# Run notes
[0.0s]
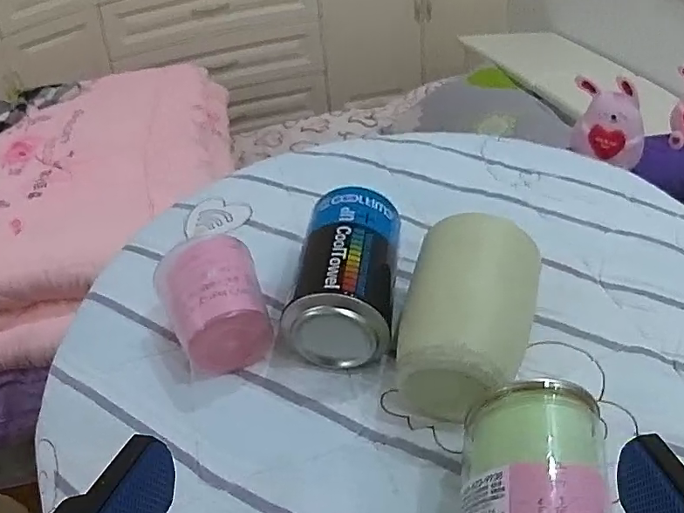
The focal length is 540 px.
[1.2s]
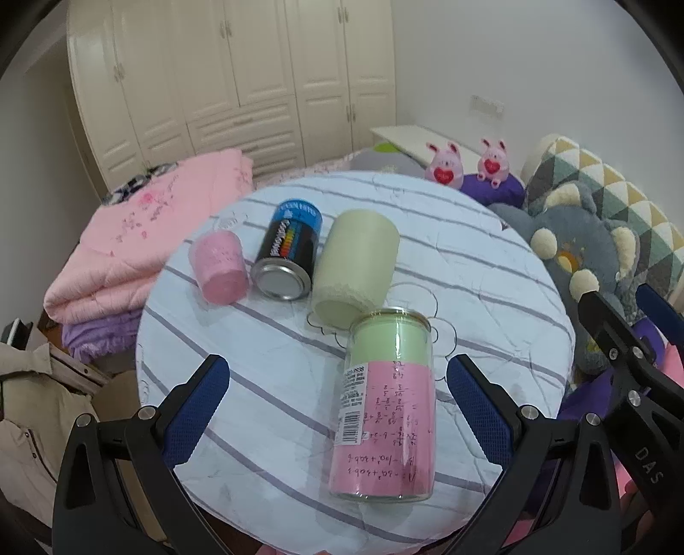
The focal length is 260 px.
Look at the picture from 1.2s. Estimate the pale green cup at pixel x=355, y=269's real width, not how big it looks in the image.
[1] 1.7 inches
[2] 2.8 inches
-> [2]
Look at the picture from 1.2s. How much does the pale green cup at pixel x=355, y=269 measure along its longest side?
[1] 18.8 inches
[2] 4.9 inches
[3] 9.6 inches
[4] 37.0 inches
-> [2]
